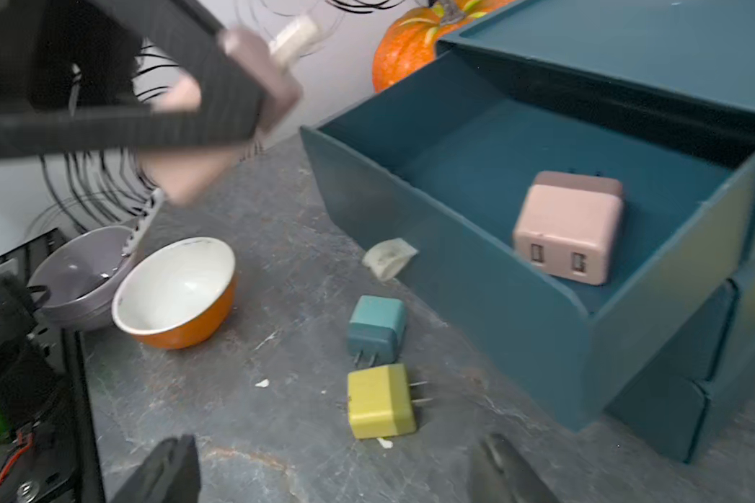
- required lateral move for the dusty pink cube-shaped plug seen at (x=570, y=216): Right
- the drawer seen at (x=430, y=159) left-right relation to gripper: Right
- the dusty pink cube-shaped plug seen at (x=570, y=216) forward offset from fingertips along the approach axis: 133 millimeters
- the drawer seen at (x=430, y=159) forward separation from fingertips along the approach axis: 243 millimeters
